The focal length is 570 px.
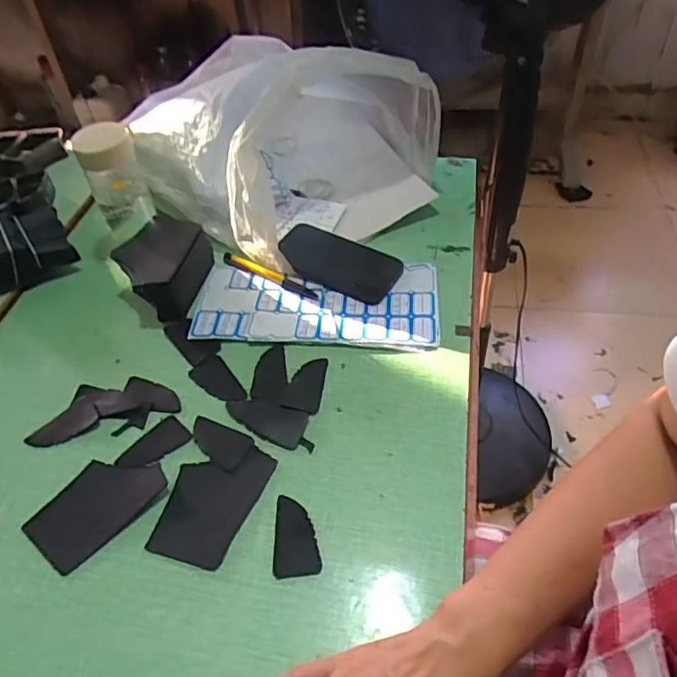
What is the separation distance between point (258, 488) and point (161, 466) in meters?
0.091

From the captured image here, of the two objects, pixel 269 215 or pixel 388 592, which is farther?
pixel 269 215

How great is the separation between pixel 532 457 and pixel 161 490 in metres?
0.976

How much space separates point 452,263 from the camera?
2.165 ft

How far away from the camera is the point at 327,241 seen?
68.0 centimetres

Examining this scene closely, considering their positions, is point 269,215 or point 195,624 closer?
point 195,624

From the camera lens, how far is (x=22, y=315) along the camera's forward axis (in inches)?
25.07

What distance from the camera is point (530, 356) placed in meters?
1.469

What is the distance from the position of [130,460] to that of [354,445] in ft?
0.663

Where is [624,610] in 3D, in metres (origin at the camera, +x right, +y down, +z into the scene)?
(0.127, 0.121, 0.251)

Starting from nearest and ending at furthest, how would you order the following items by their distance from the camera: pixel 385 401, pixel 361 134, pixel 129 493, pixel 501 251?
pixel 129 493, pixel 385 401, pixel 361 134, pixel 501 251

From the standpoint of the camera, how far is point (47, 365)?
0.585 meters

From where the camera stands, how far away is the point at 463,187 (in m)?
0.756

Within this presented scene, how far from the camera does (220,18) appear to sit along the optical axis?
1796mm

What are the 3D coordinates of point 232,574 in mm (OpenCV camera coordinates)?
(-82, 182, 437)

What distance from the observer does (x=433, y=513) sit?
45.7cm

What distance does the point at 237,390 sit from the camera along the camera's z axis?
1.802 ft

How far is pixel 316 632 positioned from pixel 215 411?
0.217 m

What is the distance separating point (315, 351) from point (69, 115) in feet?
6.775

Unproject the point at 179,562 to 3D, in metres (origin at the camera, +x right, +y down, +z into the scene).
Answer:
(-0.125, 0.176, 0.444)

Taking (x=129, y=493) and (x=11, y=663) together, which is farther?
(x=129, y=493)

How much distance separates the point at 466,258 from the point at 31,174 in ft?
1.951

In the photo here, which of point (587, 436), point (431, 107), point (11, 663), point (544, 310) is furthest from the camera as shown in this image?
point (544, 310)
